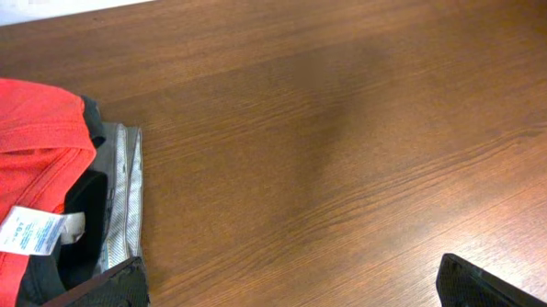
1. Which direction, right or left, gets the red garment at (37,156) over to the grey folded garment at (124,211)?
Right
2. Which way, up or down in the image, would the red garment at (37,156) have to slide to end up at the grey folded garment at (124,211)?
Down
